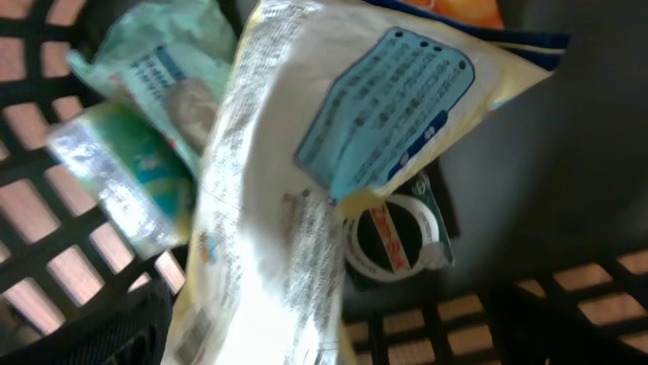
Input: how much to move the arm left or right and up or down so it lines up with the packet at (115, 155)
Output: Move the gripper 9.4 cm left and 1.9 cm up.
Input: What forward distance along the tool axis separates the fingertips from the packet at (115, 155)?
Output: 6.6 cm ahead.
